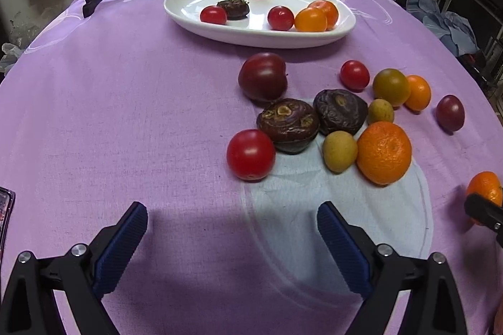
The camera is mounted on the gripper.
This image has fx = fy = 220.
Is the red tomato's width under 0.5 in? Return a boolean. false
